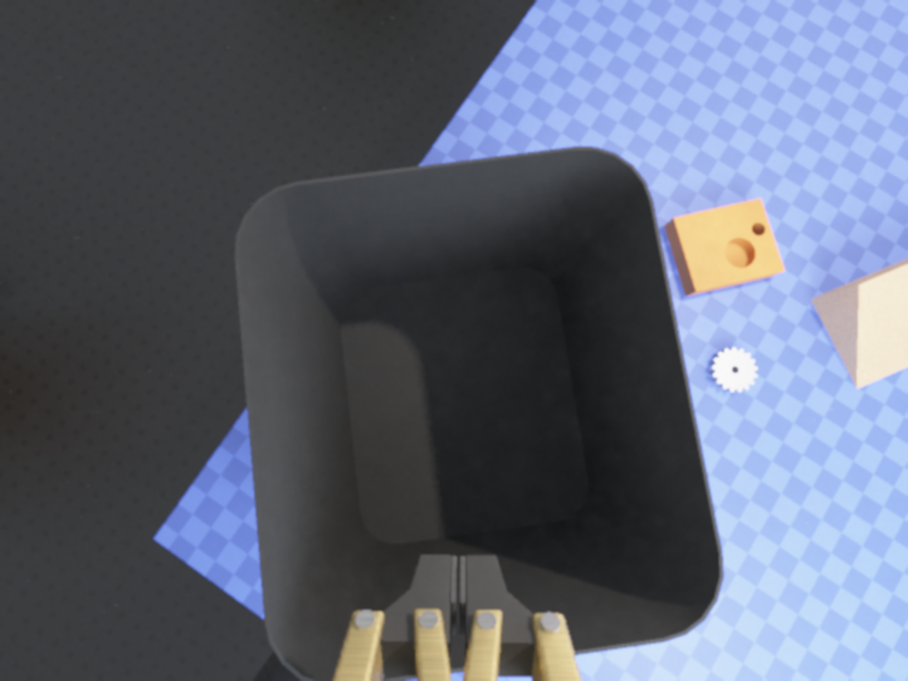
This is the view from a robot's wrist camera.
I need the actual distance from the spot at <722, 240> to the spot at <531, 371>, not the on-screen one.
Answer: about 20.2 cm
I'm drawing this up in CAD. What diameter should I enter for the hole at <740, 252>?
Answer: about 2.7 cm
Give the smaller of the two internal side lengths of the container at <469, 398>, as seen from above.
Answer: about 19.6 cm
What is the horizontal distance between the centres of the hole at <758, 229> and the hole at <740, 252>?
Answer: about 2.8 cm
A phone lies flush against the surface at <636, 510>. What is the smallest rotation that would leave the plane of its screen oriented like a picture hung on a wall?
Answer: about 0 degrees
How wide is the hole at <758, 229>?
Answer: about 1.2 cm
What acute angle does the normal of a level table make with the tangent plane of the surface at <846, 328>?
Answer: about 0 degrees
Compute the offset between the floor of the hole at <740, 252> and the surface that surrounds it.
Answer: about 1.1 cm
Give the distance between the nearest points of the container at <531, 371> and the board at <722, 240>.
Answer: about 11.1 cm
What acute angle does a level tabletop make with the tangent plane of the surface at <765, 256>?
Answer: about 0 degrees
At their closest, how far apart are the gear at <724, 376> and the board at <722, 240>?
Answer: about 5.3 cm
